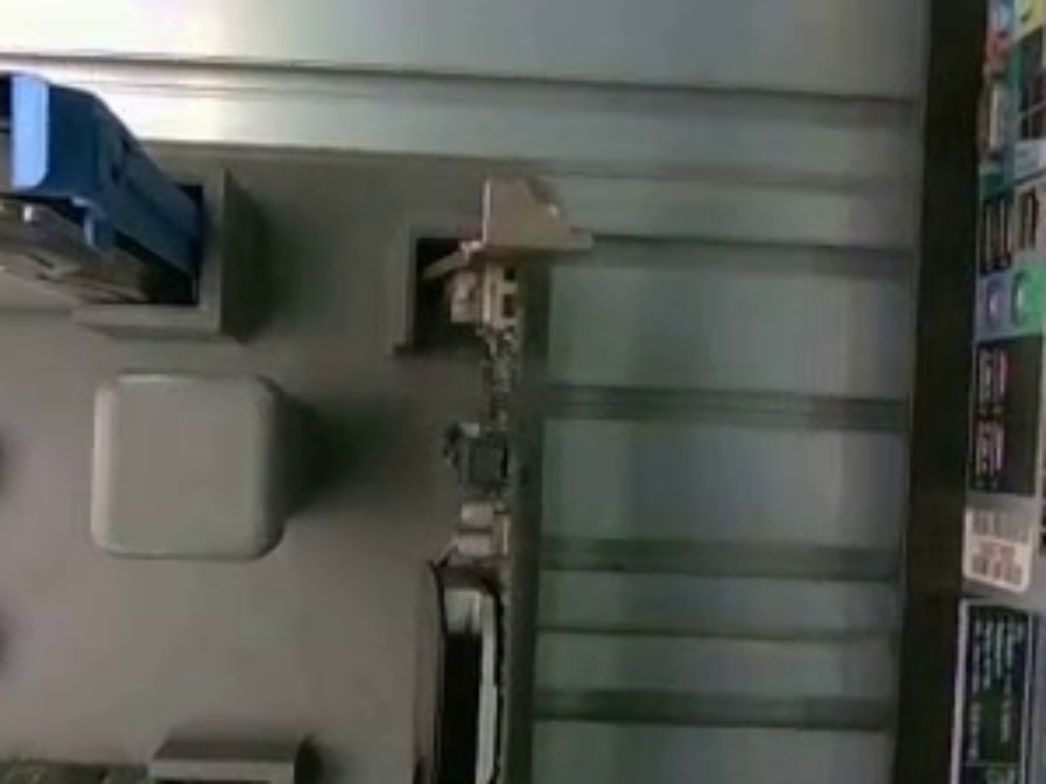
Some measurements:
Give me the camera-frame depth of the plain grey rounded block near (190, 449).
8.4 inches
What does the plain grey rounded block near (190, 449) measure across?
1.1 inches
